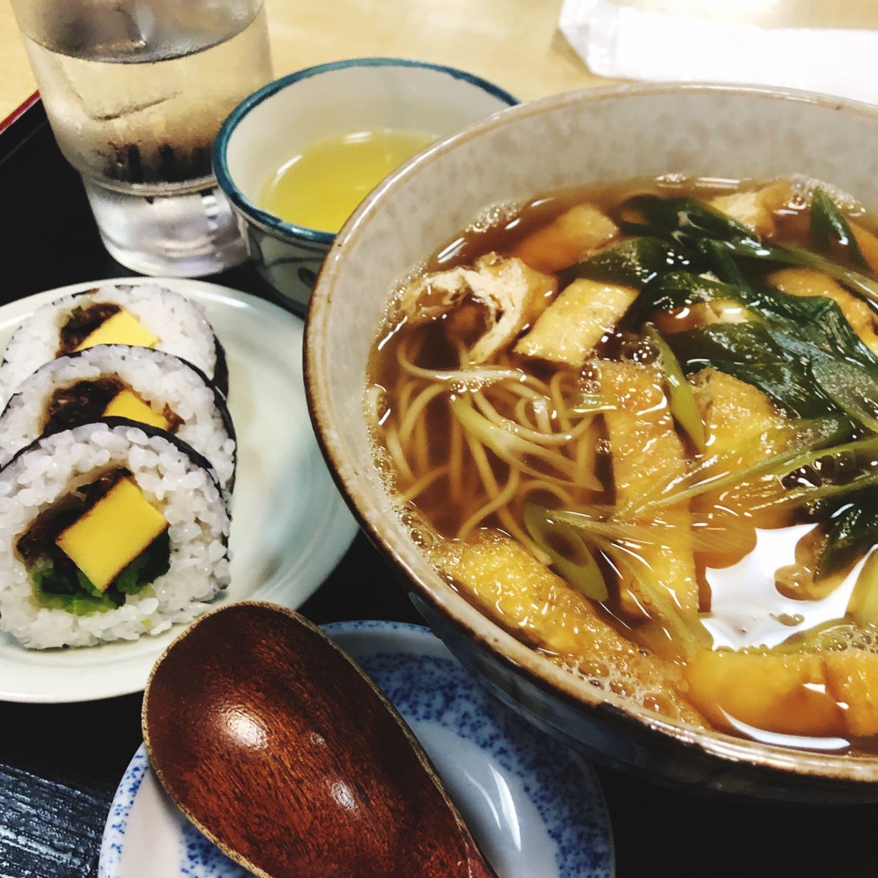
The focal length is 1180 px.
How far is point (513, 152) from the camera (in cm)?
28.0
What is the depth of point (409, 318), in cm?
27.2
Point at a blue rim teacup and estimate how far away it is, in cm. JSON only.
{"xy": [329, 119], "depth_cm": 36.3}
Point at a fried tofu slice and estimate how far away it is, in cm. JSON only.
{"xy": [558, 621], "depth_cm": 22.7}
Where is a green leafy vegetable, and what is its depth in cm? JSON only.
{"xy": [754, 363], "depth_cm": 26.2}
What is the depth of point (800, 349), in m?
0.262
